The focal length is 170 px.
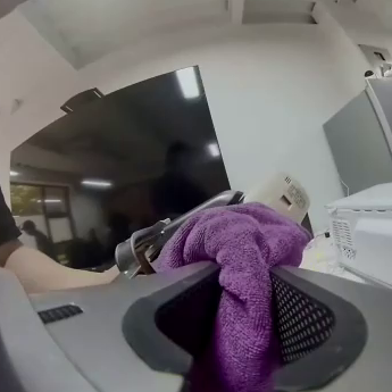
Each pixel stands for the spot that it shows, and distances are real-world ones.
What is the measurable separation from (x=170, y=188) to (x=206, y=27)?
1.626 meters

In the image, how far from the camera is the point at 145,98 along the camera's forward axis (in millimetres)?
642

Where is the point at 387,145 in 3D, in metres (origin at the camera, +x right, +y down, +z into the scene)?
(0.869, -0.217, 0.448)

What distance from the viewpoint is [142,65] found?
1268 millimetres

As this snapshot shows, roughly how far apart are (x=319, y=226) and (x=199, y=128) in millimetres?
1016

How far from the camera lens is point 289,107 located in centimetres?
102.3

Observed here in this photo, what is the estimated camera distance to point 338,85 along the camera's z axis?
36.52 inches

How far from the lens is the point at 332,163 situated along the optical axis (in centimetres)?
94.6

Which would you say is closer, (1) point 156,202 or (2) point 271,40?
(1) point 156,202

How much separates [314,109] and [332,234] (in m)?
1.023

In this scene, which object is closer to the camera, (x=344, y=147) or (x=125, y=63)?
(x=344, y=147)

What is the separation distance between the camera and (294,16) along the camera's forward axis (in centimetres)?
103.2

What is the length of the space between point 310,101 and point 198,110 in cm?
101.8

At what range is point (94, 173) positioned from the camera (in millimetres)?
673

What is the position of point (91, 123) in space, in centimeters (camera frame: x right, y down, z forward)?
(-46.7, -29.3, 69.3)

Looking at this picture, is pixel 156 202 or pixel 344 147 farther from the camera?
pixel 344 147

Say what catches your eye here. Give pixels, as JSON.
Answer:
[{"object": "cloth", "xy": [238, 301]}, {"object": "remote", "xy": [289, 195]}]

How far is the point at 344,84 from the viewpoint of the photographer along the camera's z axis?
91.1 cm
